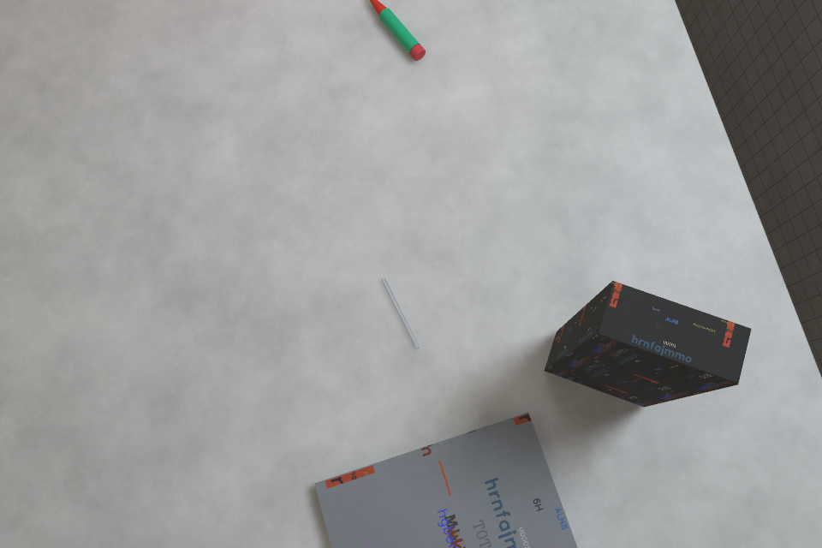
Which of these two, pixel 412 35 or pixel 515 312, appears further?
pixel 412 35

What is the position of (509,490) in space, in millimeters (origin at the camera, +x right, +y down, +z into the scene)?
(86, 187, 581)

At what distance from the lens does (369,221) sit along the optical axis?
66.2cm

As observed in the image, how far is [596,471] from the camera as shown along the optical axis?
59.8cm

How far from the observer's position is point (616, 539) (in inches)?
22.94

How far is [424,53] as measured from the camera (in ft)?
2.313

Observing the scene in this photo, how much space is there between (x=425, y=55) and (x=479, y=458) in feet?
1.365

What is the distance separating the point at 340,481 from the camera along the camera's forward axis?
583mm

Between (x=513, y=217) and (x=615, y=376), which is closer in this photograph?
(x=615, y=376)

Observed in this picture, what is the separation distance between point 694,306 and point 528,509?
0.249m

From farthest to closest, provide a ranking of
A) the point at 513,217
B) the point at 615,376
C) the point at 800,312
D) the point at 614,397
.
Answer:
the point at 800,312, the point at 513,217, the point at 614,397, the point at 615,376

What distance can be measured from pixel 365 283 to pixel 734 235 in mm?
365

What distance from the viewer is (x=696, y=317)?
44.7cm

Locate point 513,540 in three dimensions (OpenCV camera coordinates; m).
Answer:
(0.087, 0.227, 0.570)

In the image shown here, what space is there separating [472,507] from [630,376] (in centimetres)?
17.9

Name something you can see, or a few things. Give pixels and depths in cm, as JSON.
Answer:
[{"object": "marker", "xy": [399, 31], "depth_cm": 70.4}]

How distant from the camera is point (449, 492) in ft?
1.905

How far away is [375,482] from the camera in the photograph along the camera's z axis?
22.95 inches
